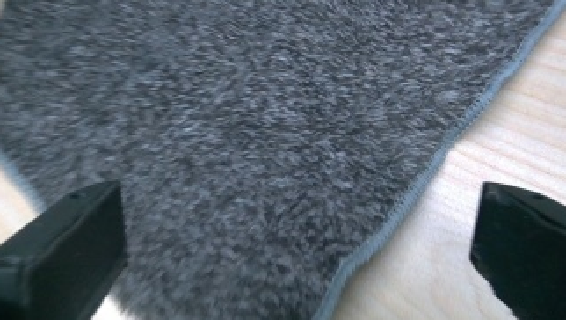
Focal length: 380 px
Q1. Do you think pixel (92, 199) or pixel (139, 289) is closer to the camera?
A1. Pixel (92, 199).

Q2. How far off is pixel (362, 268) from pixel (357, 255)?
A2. 0.5 cm.

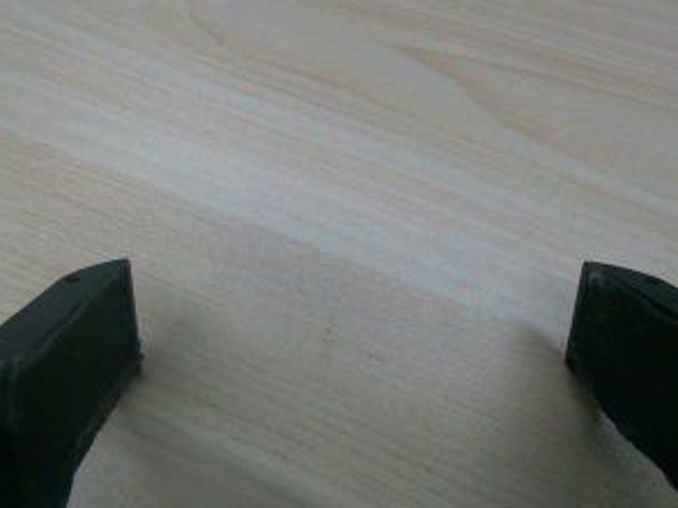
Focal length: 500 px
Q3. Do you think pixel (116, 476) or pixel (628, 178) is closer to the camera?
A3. Pixel (116, 476).

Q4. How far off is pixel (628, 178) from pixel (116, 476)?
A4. 13.2 cm.

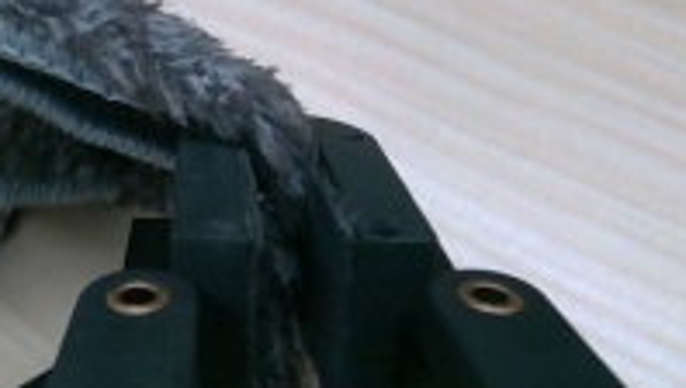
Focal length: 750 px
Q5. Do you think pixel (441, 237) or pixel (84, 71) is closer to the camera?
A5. Pixel (84, 71).

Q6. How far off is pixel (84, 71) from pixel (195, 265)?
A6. 3.2 cm.

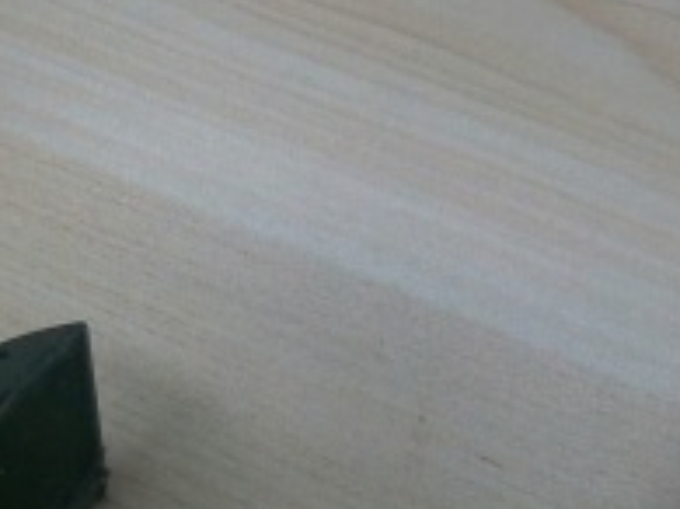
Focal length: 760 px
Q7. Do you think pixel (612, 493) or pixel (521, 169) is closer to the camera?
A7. Pixel (612, 493).

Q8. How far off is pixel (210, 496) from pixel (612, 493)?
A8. 5.2 cm.

